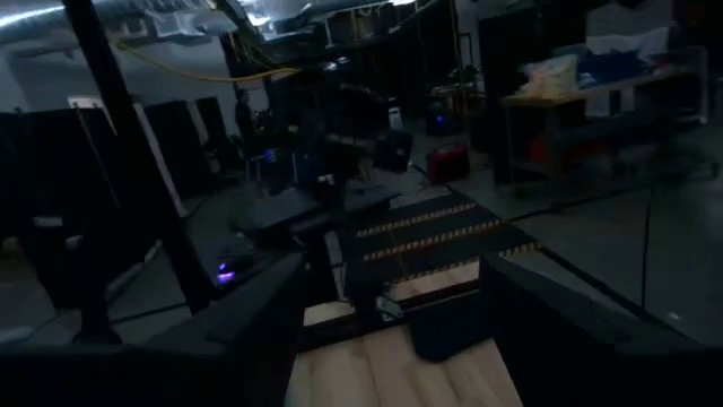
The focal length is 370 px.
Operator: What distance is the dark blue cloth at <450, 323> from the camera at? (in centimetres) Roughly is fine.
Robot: The dark blue cloth at <450, 323> sits about 84 cm away.
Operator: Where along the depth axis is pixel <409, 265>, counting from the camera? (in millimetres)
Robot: 2804 mm.
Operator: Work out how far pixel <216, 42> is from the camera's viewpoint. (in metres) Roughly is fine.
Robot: Close to 4.98 m.
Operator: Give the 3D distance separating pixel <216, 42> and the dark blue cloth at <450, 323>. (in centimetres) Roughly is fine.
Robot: Just about 531 cm.
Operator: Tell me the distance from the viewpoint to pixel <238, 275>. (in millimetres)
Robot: Estimated at 1208 mm.
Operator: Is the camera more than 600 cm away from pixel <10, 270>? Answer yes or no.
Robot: No.
